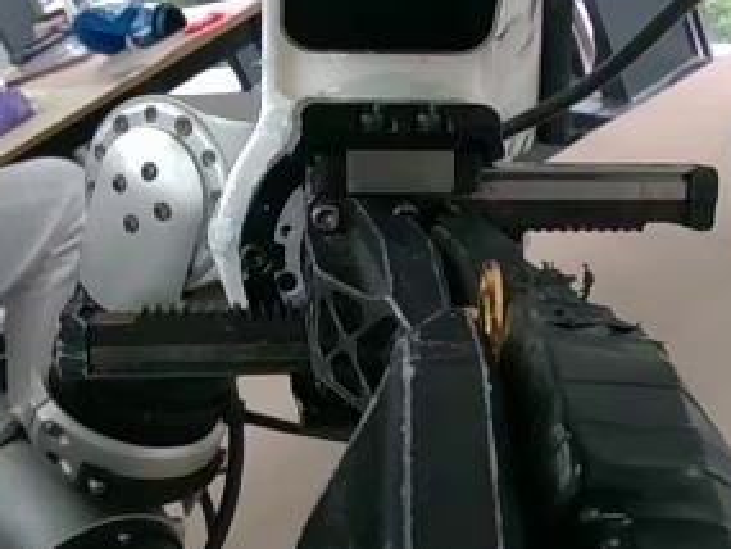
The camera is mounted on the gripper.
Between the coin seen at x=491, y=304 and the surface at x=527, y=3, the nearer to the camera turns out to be the coin seen at x=491, y=304.
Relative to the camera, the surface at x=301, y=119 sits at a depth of 7.1 inches.
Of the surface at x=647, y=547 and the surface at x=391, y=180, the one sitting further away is the surface at x=391, y=180.
